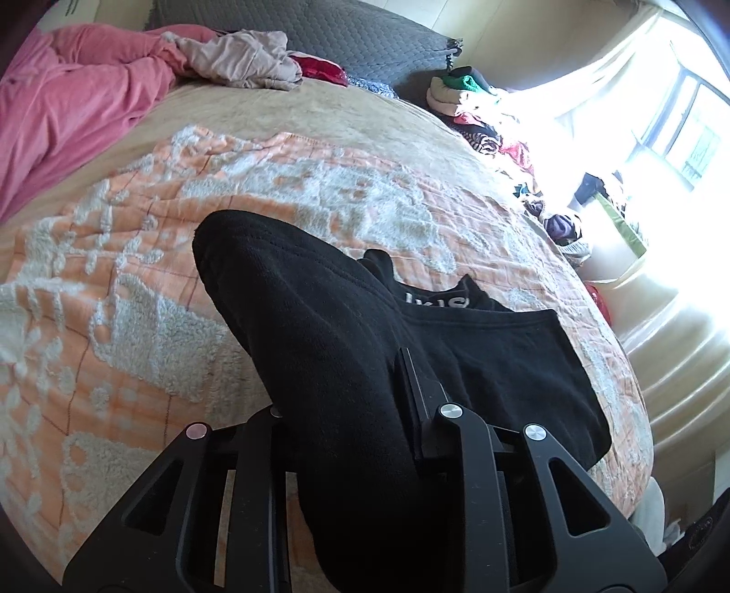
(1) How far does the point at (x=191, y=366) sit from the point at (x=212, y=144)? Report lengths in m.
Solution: 0.318 m.
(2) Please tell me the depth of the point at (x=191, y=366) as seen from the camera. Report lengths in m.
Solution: 0.156 m.
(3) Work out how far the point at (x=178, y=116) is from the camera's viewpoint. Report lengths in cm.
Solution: 41.2 cm.
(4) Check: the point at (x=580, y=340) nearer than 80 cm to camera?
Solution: Yes.
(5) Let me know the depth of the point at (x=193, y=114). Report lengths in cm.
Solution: 43.7 cm.
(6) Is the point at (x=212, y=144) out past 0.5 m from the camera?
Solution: No.
